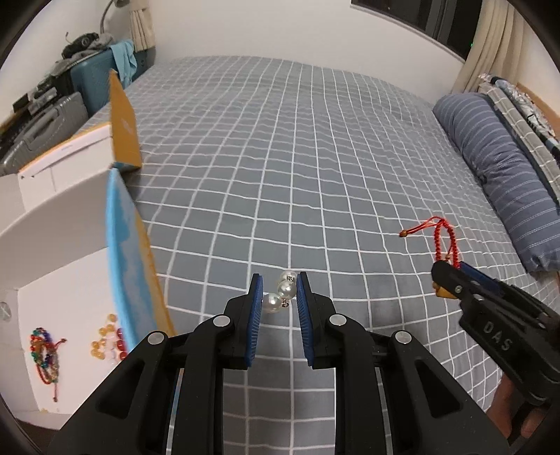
Operator: If I'm looking through this camera, how far away is the spot at pixel (203, 119) (millimetres)? Answer in JSON.
Robot: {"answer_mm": 487}
Operator: Which is closer to the camera if you compare the spot at pixel (334, 116) and the spot at pixel (271, 359)? Answer in JSON.
Robot: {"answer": "spot at pixel (271, 359)"}
Operator: Compare the spot at pixel (275, 88) with the spot at pixel (135, 197): which one is closer to the camera? Answer in JSON.
Robot: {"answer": "spot at pixel (135, 197)"}
Operator: Distance, the spot at pixel (275, 88) to the spot at pixel (182, 340) (millimetres)? Answer in JSON.
Robot: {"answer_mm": 803}
Operator: Could you check which is nearer to the camera, the spot at pixel (182, 340) or the spot at pixel (111, 257)? Answer in JSON.
Robot: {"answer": "spot at pixel (182, 340)"}
